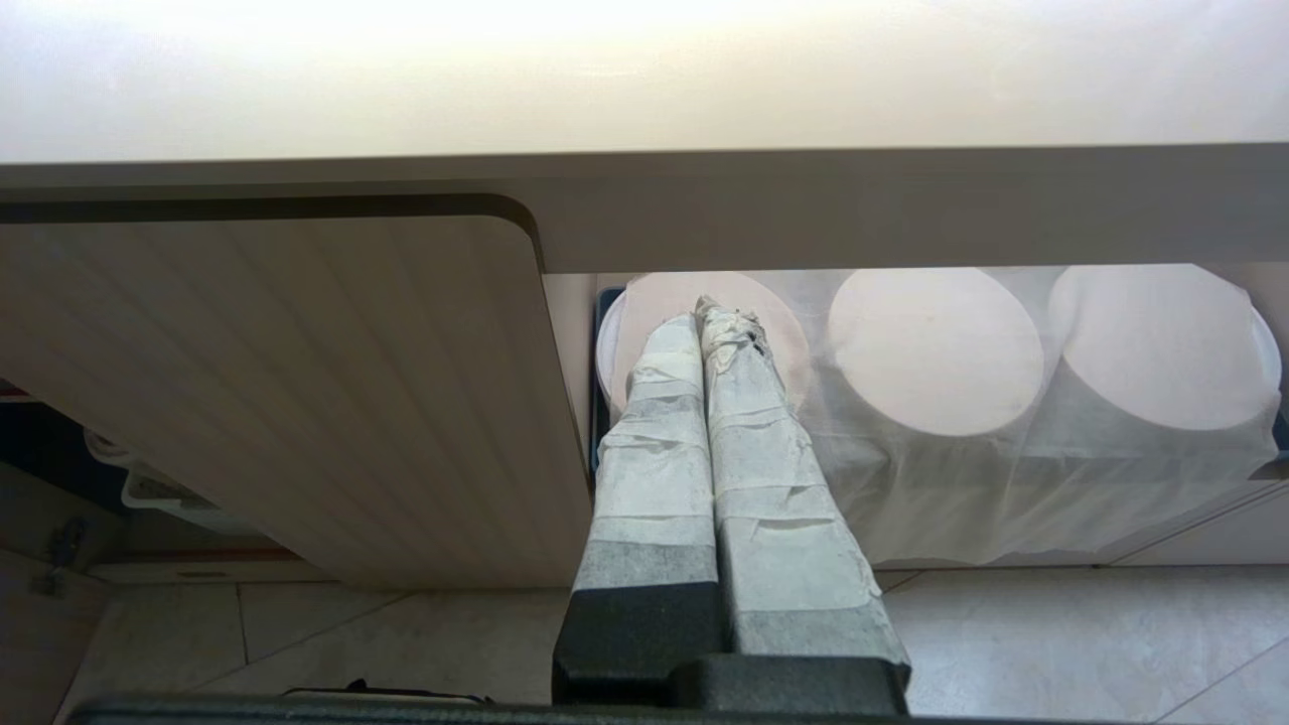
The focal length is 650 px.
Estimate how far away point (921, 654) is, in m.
1.00
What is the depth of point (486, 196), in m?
0.33
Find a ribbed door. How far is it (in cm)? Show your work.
Position in the image: (301, 403)
Opposite edges: (42, 400), (565, 391)
Size in the image = √((565 - 42)² + (400 - 391)²) = 523 px
Real size ≈ 39.7 cm
Depth = focal length × real size / size in the image = 650 × 39.7 / 523 = 49.3 cm
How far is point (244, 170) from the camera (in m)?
0.30
